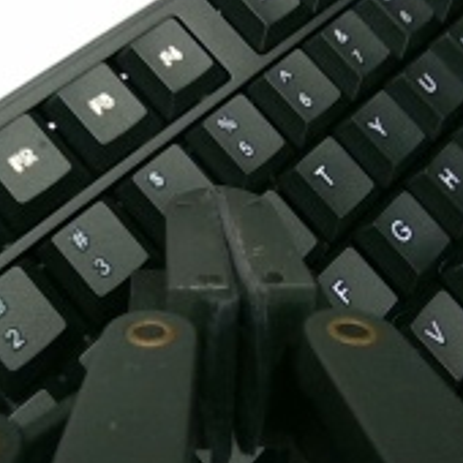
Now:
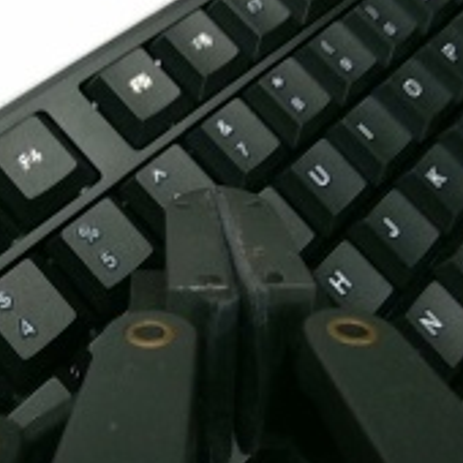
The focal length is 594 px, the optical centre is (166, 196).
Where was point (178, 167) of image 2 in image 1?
moved
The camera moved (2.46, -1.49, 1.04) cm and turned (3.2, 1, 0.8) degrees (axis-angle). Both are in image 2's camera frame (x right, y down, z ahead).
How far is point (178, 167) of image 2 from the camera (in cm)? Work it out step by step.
In image 1: it moved, so can't triangulate
Depth ≈ 12.0 cm
